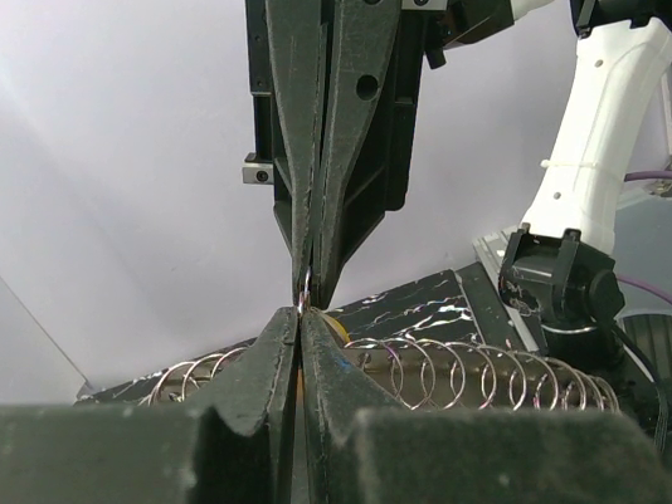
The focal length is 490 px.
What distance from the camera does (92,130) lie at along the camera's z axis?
2.171ft

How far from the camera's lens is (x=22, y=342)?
2.629ft

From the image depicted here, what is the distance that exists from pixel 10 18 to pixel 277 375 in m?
0.716

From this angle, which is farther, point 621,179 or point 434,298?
point 434,298

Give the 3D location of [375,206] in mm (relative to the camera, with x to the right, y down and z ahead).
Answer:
(17, -20, 222)

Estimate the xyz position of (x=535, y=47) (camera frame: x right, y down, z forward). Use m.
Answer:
(0.249, -0.256, 0.632)

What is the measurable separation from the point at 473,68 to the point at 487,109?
5.8 centimetres

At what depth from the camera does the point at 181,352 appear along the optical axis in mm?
855

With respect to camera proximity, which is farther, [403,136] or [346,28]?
[403,136]

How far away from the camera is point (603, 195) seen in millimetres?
432

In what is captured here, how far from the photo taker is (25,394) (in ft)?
2.530

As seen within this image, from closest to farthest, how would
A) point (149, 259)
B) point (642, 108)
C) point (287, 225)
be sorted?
point (287, 225) < point (642, 108) < point (149, 259)

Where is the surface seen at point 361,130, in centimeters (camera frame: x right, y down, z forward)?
(0.9, -4.4, 17.8)

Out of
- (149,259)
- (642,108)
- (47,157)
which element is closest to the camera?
(642,108)

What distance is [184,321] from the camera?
821 millimetres

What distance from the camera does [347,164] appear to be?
0.176 m

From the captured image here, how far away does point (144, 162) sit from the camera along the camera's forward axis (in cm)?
68.5

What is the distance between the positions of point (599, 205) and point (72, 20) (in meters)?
0.629

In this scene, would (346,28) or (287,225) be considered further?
(287,225)

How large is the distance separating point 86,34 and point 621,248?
2.371ft

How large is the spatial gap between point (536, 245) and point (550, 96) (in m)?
0.306

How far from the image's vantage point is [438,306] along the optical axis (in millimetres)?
678
